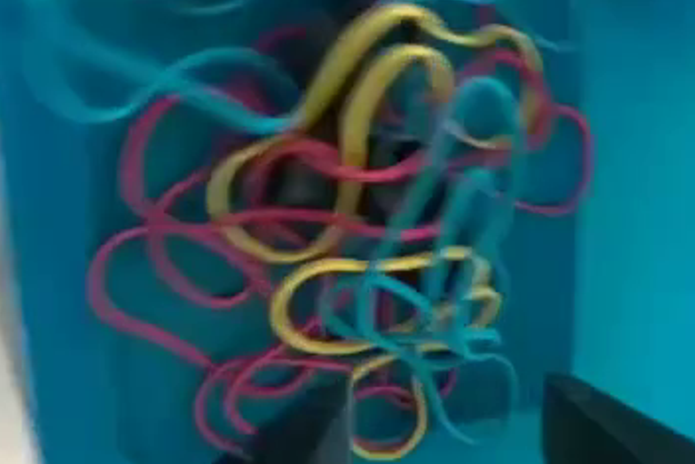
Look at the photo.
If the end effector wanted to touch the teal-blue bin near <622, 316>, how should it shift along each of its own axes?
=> right: 7.6 cm, down: 3.7 cm and forward: 13.4 cm
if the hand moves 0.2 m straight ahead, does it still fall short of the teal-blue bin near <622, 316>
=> no
